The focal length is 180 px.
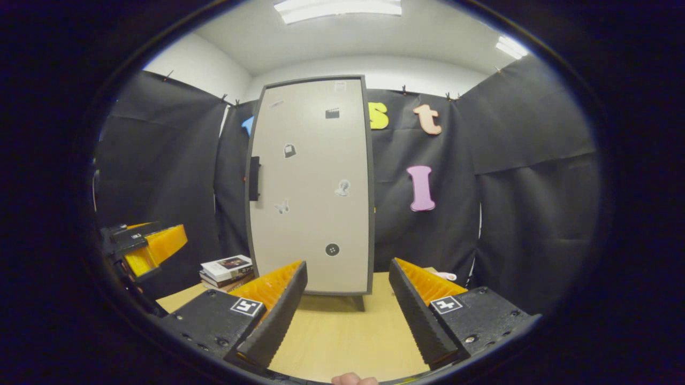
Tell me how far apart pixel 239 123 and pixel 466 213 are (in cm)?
173.9

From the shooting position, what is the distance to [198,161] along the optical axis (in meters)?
0.829

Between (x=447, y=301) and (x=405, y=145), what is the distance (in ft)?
3.493

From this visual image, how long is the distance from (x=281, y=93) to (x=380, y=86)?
0.921m

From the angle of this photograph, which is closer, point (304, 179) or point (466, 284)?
point (304, 179)

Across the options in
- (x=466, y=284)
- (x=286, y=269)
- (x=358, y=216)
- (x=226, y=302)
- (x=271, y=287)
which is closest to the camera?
(x=226, y=302)

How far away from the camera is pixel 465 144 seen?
2.954ft

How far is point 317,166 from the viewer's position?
463 mm

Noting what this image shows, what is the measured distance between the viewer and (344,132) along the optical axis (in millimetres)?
460

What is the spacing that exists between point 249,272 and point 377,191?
86.7cm

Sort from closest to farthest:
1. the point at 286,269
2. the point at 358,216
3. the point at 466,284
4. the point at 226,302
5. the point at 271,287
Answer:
the point at 226,302
the point at 271,287
the point at 286,269
the point at 358,216
the point at 466,284

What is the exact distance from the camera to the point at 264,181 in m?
0.474

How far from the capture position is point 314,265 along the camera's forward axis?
470mm

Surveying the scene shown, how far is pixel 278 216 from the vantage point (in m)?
0.472

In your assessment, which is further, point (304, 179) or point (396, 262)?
point (304, 179)

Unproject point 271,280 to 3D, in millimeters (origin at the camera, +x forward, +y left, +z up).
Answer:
(100, 51, -68)

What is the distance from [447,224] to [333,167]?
2.824 feet

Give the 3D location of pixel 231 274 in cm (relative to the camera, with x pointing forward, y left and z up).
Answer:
(58.9, 51.3, -40.7)

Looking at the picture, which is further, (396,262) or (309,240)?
(309,240)

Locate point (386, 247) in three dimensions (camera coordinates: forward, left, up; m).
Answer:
(0.962, -0.258, -0.344)

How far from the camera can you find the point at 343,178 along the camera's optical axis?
1.510ft

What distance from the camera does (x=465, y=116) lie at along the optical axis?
0.869 m

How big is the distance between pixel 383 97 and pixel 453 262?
4.556 ft
